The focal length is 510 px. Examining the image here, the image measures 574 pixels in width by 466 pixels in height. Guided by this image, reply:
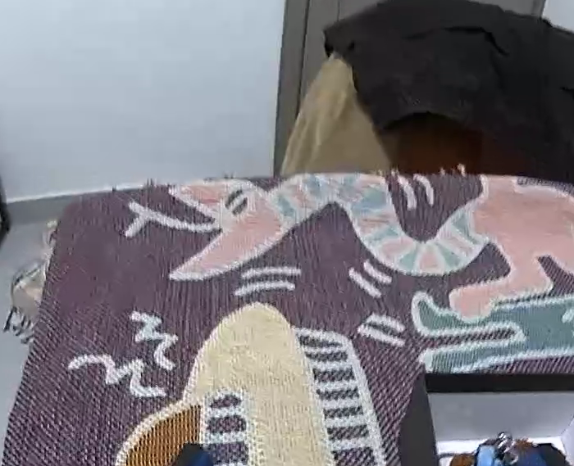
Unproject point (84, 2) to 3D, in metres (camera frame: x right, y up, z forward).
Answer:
(-0.645, 0.729, 1.370)

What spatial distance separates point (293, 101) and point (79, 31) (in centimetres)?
75.4

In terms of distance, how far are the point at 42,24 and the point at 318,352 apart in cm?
154.0

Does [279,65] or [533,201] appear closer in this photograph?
[533,201]

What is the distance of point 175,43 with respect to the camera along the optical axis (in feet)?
4.945

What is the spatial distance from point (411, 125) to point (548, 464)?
1.796 ft

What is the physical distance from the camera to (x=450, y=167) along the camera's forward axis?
0.649 meters

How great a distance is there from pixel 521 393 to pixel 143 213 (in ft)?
1.008

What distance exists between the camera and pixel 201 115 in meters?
1.664

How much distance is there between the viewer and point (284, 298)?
346 mm

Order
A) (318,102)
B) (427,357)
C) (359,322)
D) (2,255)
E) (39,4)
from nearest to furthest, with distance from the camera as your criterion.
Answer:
(427,357), (359,322), (318,102), (39,4), (2,255)

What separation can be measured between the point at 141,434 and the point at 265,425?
0.069m

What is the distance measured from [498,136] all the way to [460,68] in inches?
4.35

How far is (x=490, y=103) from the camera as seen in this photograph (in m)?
0.607

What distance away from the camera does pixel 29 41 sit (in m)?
1.397

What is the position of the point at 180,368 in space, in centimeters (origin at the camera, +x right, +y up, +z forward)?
(-6.5, -7.9, 29.0)

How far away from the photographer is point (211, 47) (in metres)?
1.536

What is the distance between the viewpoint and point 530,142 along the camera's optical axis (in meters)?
0.615

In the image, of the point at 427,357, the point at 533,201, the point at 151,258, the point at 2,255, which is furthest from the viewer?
the point at 2,255

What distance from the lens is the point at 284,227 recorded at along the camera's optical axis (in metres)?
0.408

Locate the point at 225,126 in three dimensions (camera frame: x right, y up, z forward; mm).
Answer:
(-216, 366, 1698)

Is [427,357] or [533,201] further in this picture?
[533,201]

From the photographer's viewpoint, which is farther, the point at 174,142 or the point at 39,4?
the point at 174,142
